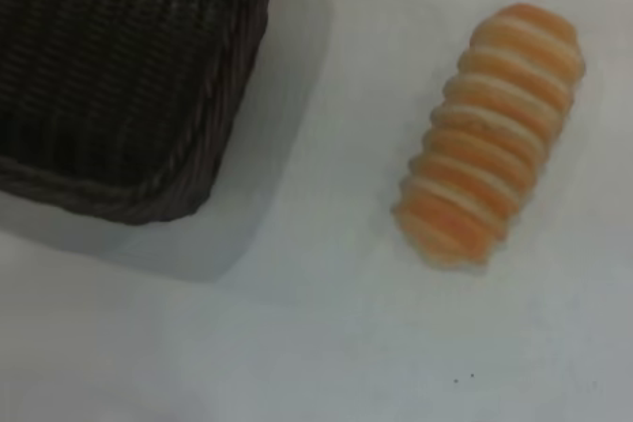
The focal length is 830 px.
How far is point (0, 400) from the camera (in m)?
0.45
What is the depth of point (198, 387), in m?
0.43
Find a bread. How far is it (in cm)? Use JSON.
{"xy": [493, 131], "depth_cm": 41.6}
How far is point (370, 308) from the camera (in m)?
0.44
